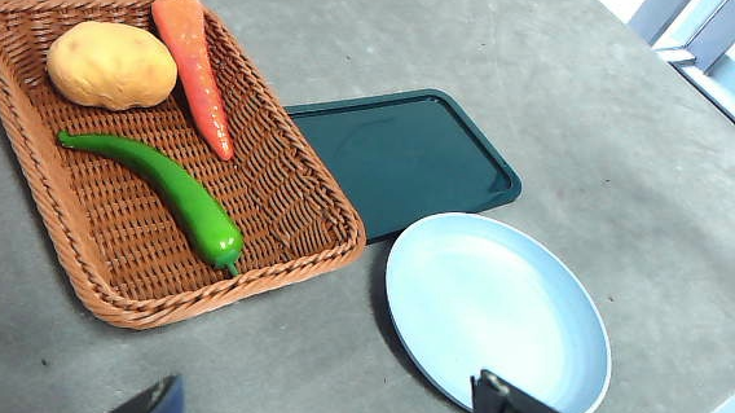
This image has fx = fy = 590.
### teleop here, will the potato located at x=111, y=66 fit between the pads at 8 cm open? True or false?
True.

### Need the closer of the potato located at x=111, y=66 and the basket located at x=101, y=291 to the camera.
basket

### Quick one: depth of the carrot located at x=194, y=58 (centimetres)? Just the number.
46.3

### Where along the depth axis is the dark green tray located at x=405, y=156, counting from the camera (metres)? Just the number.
0.572

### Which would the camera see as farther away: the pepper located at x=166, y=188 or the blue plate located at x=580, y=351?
blue plate

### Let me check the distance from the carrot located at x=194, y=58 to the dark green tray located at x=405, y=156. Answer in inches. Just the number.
8.5

